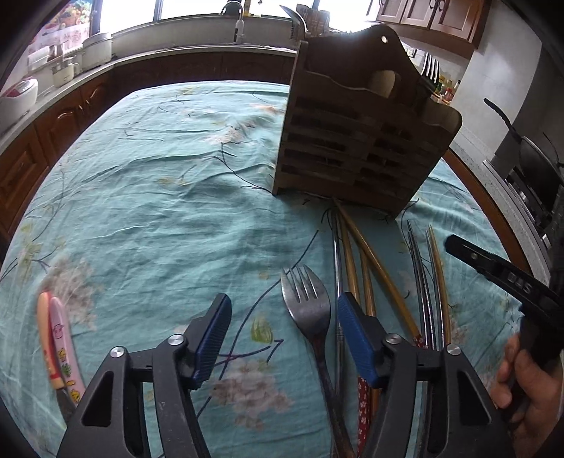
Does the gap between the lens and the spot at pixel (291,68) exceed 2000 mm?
No
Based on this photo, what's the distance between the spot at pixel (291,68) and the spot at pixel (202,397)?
1375 mm
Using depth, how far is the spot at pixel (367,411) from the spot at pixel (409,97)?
266 mm
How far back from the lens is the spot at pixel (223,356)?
112 mm
